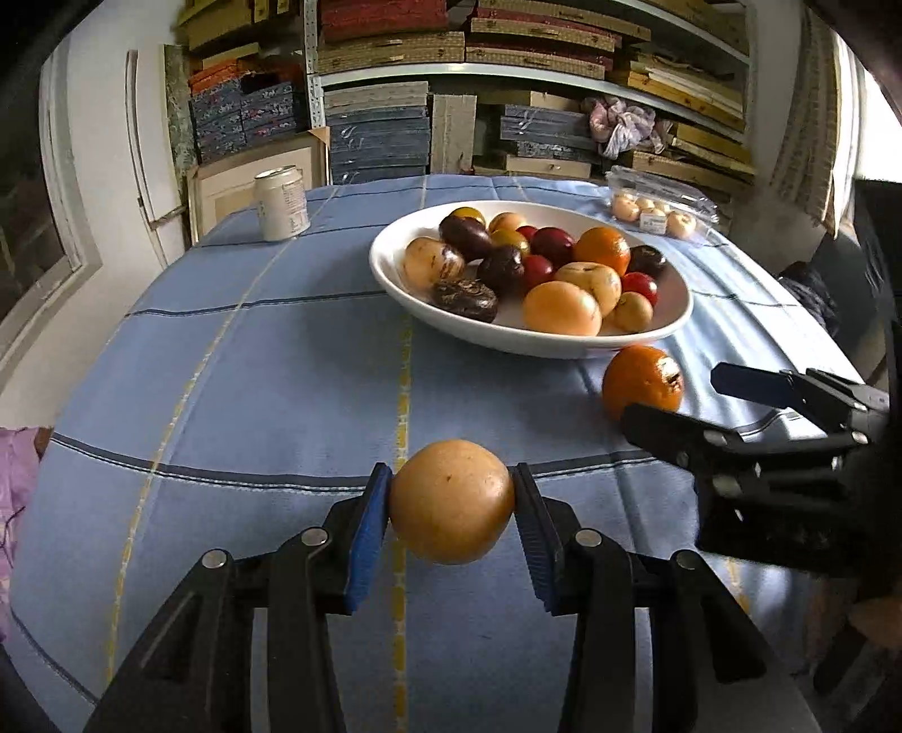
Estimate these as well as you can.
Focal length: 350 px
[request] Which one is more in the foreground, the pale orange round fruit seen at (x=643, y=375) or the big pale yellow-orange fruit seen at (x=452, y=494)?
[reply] The big pale yellow-orange fruit
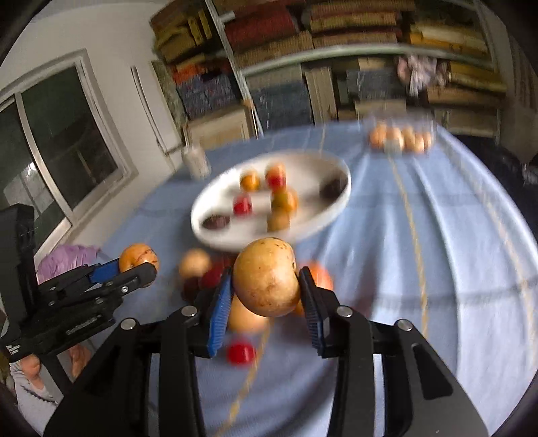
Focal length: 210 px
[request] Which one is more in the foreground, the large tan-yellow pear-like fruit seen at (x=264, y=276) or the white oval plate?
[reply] The large tan-yellow pear-like fruit
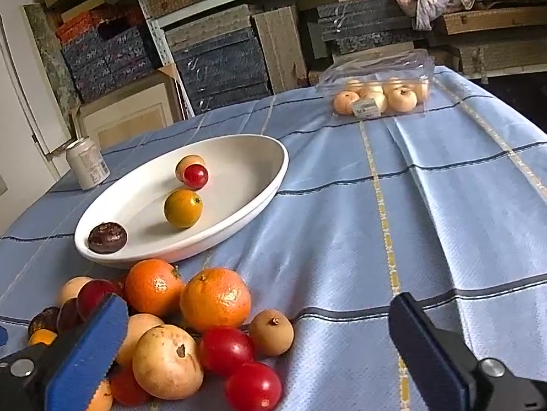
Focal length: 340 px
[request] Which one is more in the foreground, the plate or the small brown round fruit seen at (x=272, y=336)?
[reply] The small brown round fruit
